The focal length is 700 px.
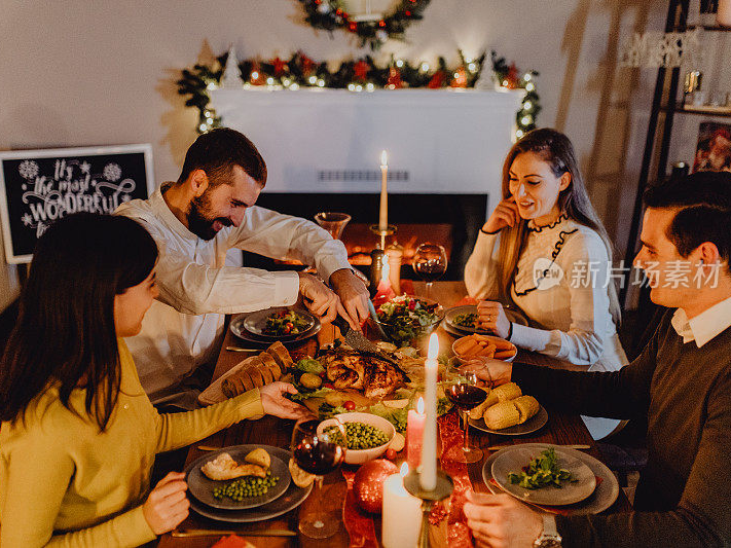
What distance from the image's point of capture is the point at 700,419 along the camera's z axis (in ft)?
4.58

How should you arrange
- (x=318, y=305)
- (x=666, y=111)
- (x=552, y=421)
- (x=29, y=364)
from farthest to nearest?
(x=666, y=111)
(x=318, y=305)
(x=552, y=421)
(x=29, y=364)

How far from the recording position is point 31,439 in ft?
3.93

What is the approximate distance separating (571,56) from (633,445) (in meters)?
2.28

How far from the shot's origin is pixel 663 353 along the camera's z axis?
161 cm

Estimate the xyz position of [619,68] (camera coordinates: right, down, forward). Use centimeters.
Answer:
(148, -120, 409)

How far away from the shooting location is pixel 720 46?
3.86m

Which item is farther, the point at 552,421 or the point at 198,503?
the point at 552,421

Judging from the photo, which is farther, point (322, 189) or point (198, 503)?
point (322, 189)

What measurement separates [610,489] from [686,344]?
0.38 metres

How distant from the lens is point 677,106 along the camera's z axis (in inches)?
154

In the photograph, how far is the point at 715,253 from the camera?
4.48 feet

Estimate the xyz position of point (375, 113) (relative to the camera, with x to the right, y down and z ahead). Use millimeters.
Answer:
(57, -903, 3920)

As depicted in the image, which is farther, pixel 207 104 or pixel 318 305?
pixel 207 104

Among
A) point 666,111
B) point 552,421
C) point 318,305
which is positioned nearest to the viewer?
point 552,421

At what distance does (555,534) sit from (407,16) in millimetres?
3212

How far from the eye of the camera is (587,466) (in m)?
1.40

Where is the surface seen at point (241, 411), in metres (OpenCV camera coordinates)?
(-0.28, 0.31, 1.55)

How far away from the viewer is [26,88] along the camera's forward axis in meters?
3.86

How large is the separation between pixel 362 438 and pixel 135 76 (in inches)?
124

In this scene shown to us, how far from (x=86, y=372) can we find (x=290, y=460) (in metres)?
0.41

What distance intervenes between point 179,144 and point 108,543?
10.3 ft

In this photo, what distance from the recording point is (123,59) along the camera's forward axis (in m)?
3.86
